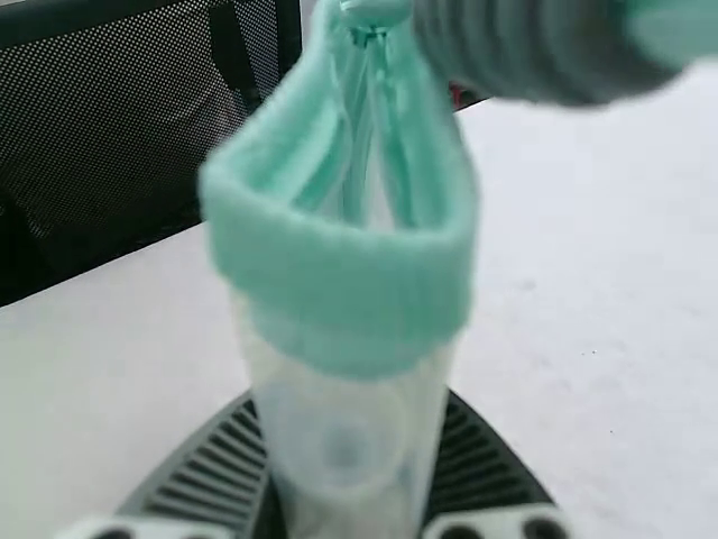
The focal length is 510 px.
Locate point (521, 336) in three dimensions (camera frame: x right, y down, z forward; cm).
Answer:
(9.0, 4.0, 28.3)

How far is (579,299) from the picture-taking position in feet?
0.96

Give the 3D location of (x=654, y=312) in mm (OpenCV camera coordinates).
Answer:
(159, 26, 274)

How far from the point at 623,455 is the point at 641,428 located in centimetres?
1.7

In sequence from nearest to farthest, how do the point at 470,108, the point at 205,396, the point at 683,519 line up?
the point at 683,519 < the point at 205,396 < the point at 470,108

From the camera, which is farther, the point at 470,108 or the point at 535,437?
the point at 470,108

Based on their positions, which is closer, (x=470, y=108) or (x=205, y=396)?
(x=205, y=396)

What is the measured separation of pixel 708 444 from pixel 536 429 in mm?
70

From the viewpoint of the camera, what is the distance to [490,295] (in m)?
0.31

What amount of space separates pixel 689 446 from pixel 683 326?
0.07 meters

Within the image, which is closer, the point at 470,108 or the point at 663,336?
the point at 663,336

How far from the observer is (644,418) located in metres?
0.23

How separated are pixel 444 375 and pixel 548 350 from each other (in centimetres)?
5.7

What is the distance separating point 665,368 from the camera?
24.9cm

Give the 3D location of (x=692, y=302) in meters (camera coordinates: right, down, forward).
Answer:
(0.179, 0.020, 0.273)

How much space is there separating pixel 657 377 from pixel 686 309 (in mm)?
49

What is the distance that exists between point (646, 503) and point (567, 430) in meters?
0.04

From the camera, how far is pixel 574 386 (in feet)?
0.83

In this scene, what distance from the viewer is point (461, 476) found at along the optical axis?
0.09 metres

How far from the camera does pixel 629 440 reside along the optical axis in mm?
229

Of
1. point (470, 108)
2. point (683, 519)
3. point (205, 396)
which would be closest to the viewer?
point (683, 519)

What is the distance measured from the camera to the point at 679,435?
225mm

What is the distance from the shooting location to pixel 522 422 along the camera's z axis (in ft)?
0.81
